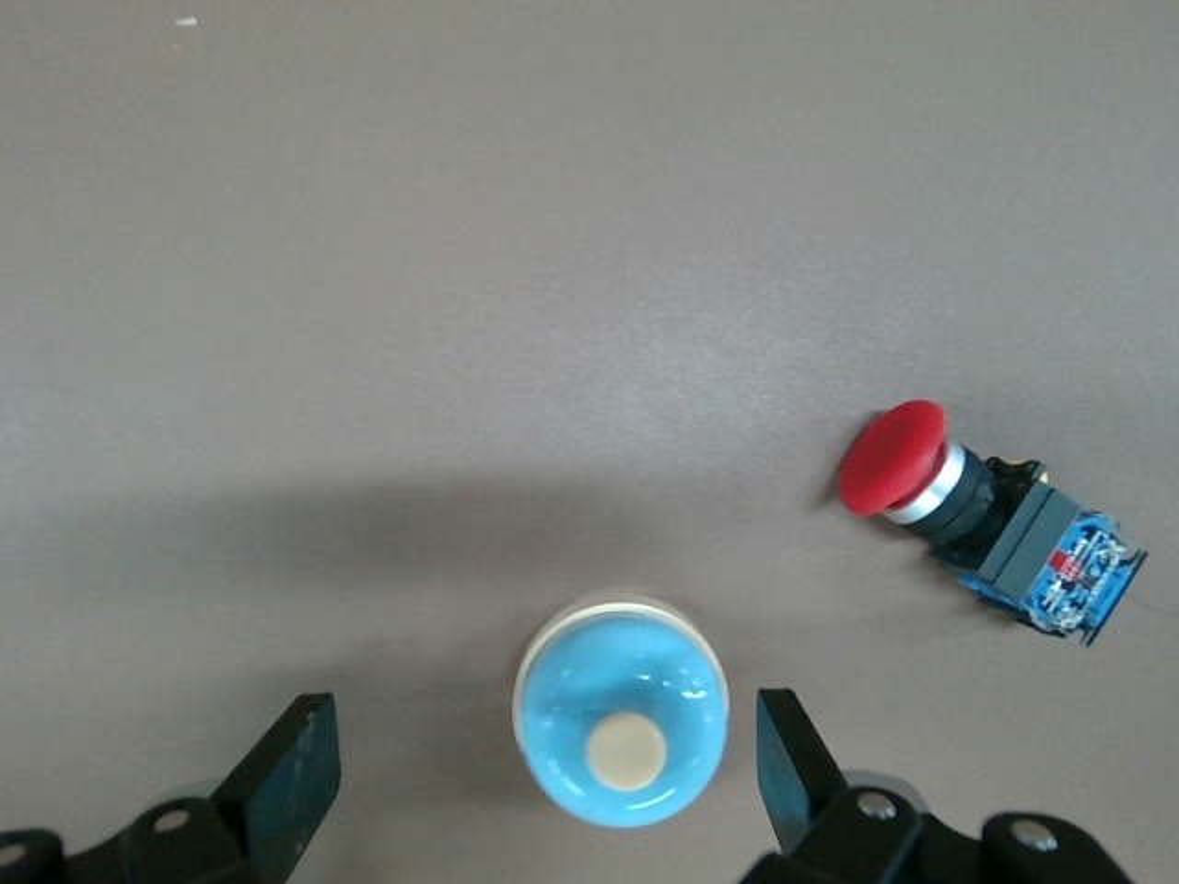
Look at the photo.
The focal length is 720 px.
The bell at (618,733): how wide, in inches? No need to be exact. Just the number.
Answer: 2
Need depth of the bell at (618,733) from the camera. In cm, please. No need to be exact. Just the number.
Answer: 18
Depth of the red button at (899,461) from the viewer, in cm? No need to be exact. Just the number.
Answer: 19
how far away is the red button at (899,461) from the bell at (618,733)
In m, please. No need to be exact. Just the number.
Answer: 0.10
